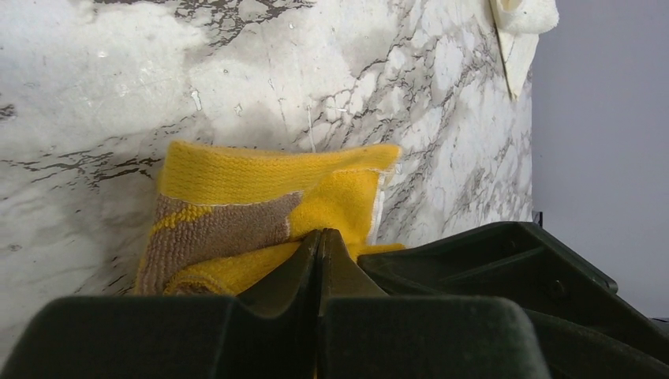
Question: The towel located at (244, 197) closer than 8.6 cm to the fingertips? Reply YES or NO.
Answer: YES

